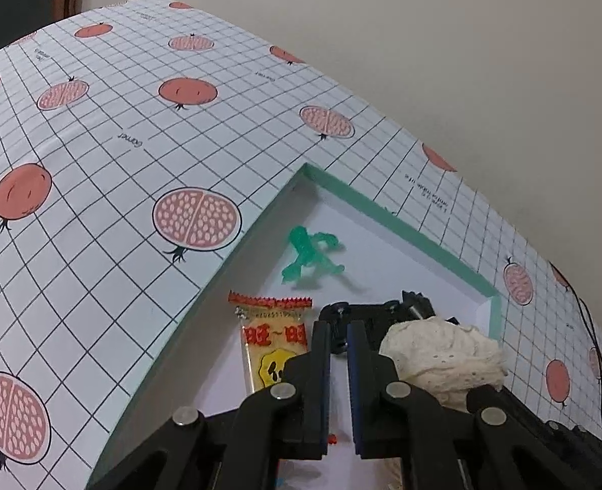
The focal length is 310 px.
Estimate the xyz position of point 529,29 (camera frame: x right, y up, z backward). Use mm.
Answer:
(304, 305, -263)

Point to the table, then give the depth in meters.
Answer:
(83, 156), 0.222 meters

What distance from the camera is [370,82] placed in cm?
43.6

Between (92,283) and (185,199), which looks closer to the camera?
(92,283)

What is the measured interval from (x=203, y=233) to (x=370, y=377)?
17.7 cm

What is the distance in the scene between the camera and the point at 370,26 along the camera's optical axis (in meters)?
0.383

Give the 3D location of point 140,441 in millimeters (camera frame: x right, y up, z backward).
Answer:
(-96, -111, -135)

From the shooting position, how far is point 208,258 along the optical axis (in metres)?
0.218

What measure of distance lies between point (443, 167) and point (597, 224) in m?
0.307

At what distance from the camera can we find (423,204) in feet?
1.112

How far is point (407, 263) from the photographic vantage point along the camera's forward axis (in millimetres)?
275

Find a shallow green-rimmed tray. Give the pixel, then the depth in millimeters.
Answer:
(389,217), 268 millimeters

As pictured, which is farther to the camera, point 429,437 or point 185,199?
point 185,199

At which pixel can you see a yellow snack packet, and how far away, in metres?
(270,344), 0.172 metres

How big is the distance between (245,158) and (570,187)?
48.1cm

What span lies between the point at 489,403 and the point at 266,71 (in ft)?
1.441

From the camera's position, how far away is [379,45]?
0.396 m

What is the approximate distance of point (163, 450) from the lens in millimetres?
56

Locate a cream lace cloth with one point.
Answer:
(447,359)

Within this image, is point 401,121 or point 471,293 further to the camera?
point 401,121

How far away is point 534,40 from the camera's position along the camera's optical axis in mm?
268
